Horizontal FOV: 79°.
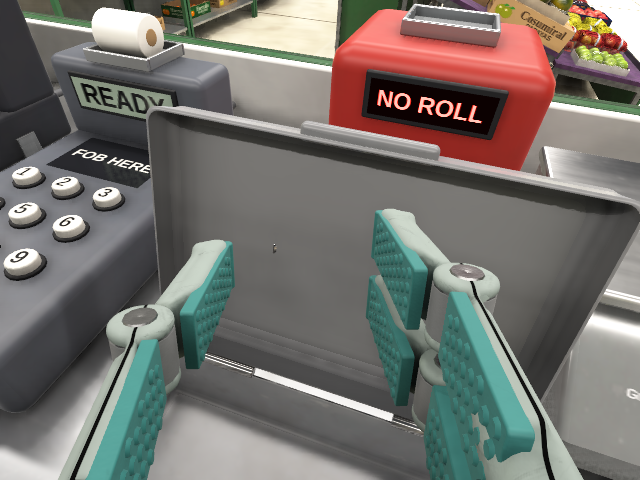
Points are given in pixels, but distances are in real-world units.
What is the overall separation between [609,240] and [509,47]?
0.212m

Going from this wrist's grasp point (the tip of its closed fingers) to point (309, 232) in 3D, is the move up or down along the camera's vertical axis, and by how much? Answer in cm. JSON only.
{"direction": "up", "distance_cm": 2.0}

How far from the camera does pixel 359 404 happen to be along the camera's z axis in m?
0.317

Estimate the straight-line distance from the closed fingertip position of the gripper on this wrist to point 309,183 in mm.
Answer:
114

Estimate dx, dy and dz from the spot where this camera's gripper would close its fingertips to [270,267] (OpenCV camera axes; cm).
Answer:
(-2.8, 0.3, 13.7)

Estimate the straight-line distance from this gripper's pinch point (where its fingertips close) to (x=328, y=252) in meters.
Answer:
0.120

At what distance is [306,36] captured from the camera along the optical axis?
13.762 ft

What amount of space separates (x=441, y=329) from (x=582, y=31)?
3.561 m

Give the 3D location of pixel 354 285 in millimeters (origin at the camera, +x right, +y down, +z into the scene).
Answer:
(22, 30, 253)

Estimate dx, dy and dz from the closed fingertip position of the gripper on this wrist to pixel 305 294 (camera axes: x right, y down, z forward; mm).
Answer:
(-4, 22, 138)

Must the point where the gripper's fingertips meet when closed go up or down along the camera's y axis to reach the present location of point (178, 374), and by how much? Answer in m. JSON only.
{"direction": "down", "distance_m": 0.019}

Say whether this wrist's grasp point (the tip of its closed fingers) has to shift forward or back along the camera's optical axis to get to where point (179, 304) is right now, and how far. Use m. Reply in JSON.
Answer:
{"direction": "back", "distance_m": 0.026}

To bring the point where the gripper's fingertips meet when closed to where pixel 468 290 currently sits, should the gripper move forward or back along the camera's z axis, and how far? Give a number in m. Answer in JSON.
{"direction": "back", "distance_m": 0.045}

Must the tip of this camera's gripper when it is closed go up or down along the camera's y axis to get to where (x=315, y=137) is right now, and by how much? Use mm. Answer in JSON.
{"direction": "up", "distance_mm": 67}

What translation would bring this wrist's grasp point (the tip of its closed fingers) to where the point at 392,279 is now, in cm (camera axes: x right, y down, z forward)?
(2.7, -0.4, -1.4)

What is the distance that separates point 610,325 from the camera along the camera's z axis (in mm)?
282

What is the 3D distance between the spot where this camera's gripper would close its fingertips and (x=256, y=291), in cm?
15.7

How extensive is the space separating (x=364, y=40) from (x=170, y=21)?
13.624 ft

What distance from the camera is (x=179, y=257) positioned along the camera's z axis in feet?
0.916

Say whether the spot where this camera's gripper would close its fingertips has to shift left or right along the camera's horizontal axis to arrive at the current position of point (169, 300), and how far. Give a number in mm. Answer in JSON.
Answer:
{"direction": "left", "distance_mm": 33}
